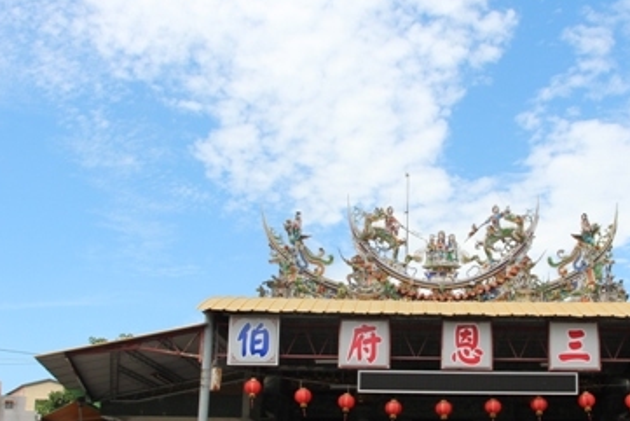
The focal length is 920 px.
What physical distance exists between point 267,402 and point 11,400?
5021 cm

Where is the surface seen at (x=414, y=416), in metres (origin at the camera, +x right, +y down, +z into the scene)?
(2.48, 5.15, 22.53)

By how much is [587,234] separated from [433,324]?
23.3 feet

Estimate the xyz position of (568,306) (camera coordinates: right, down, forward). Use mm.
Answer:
(4481, 1700, 15860)

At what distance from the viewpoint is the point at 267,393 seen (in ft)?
72.7

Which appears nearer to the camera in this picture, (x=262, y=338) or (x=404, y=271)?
(x=262, y=338)

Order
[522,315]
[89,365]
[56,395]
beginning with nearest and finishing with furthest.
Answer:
[522,315]
[89,365]
[56,395]

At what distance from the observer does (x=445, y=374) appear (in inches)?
622

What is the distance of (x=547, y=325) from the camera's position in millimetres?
16513

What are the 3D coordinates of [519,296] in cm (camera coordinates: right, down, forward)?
(486, 204, 2142)

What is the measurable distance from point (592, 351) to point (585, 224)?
7070 mm

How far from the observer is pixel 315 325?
1721 cm

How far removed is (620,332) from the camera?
1735 centimetres

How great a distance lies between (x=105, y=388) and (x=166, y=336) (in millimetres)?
5047

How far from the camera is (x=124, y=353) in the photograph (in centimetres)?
1907

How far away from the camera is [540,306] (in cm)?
1588

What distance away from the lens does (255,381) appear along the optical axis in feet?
53.0

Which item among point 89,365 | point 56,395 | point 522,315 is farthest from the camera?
point 56,395

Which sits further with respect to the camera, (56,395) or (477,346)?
(56,395)

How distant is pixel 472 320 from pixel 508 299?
5609mm

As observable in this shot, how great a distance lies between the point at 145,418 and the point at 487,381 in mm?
9290

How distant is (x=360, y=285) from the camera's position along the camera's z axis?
867 inches

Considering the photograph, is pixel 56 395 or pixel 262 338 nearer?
pixel 262 338
